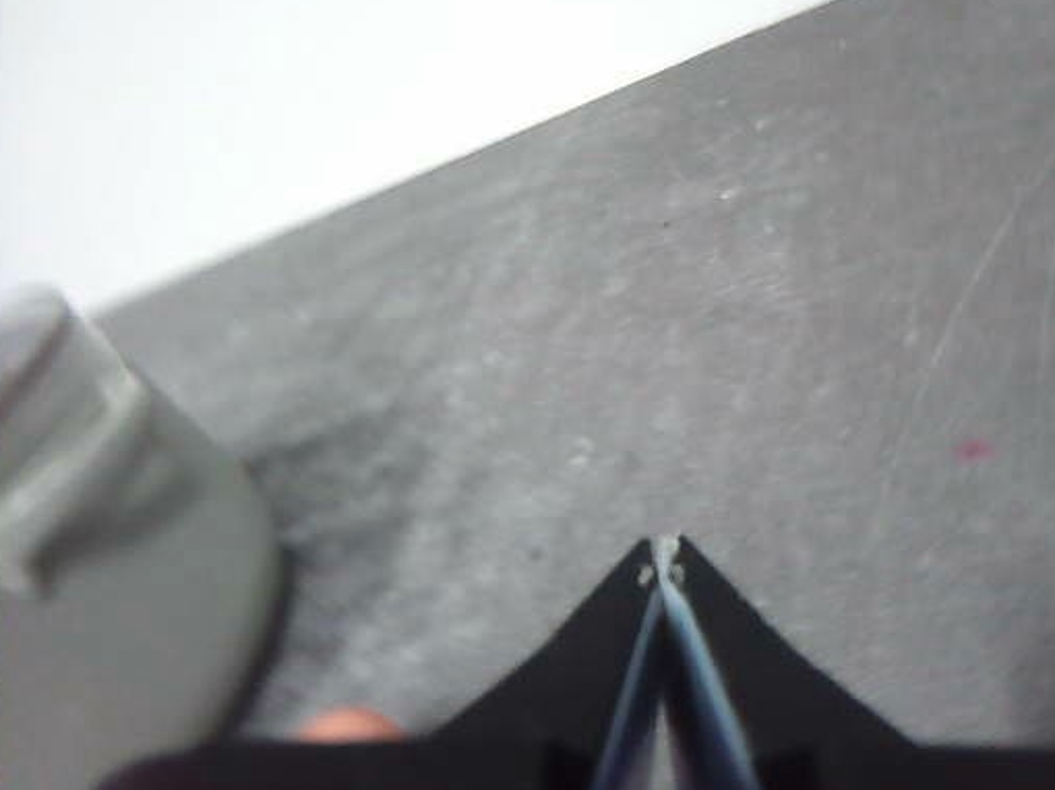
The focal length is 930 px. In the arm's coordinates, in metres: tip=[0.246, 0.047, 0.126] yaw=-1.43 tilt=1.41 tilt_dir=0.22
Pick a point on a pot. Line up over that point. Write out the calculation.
Pot: pixel (89, 573)
Spot straight below the gripper: below the image
Gap right in the image ≈ -0.201 m
Gap up in the image ≈ 0.111 m
Image right, in the arm's axes = (cos(yaw), sin(yaw)) = (cos(-1.43), sin(-1.43)) = (0.140, -0.990)
Image up, in the arm's axes = (-sin(yaw), cos(yaw)) = (0.990, 0.140)
Move = gap right × image right + gap up × image up = -0.201 × (0.140, -0.990) + 0.111 × (0.990, 0.140) = (0.082, 0.215) m
New position = tip + move = (0.246, 0.047) + (0.082, 0.215) = (0.328, 0.262) m
Distance to move = √(0.082² + 0.215²) = 0.230 m
Lined up already (within 0.02 m)? 0.230 ≥ 0.02, so no
